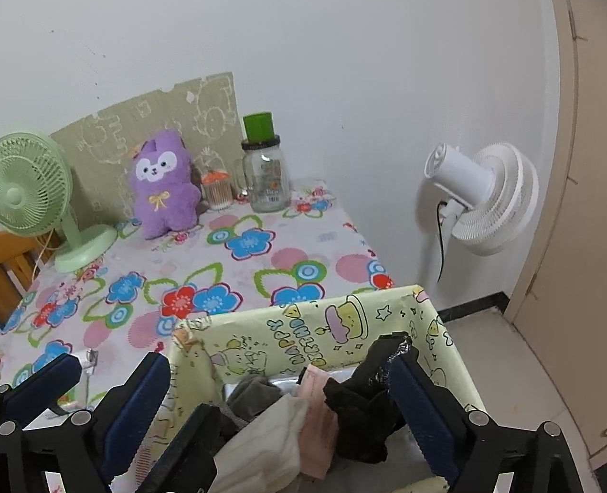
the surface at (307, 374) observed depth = 23.0cm
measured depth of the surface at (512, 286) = 111.4cm
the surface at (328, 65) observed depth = 56.4cm
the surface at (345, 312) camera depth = 21.8cm
